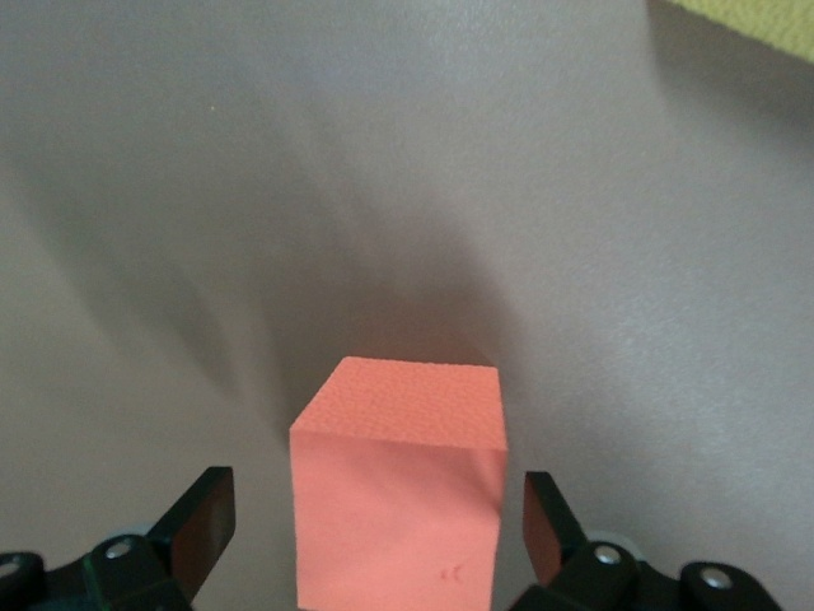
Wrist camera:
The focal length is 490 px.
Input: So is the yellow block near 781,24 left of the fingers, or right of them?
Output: Right
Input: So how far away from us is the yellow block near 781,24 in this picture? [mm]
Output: Roughly 135mm
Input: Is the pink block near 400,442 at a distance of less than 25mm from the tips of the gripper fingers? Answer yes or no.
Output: No
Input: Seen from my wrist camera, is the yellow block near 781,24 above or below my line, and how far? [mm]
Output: Up by 143mm
